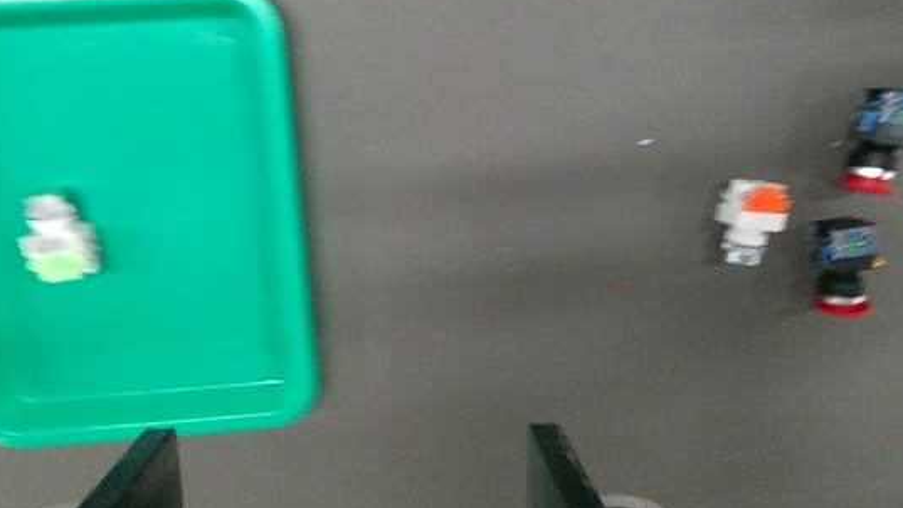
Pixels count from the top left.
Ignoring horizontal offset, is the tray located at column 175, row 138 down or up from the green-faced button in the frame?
up
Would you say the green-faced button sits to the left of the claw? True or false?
true
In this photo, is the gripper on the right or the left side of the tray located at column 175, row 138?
right
